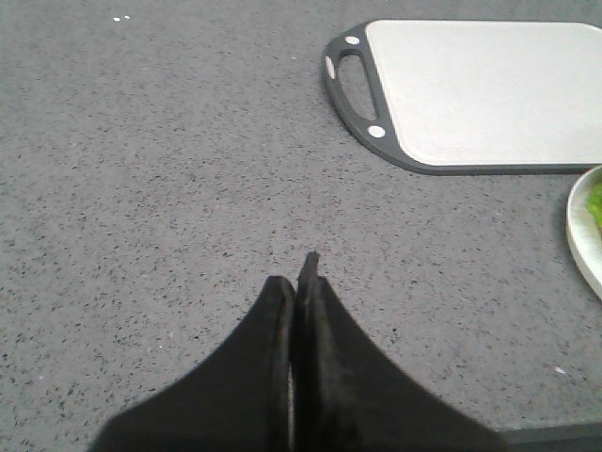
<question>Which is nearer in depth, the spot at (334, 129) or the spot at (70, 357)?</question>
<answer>spot at (70, 357)</answer>
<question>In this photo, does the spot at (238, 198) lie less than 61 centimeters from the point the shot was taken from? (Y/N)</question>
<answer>Y</answer>
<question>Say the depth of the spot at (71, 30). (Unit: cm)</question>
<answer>50.8</answer>
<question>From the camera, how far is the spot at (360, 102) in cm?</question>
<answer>45.8</answer>
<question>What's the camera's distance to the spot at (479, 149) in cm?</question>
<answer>41.3</answer>
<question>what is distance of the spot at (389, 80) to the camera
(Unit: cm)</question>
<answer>47.2</answer>
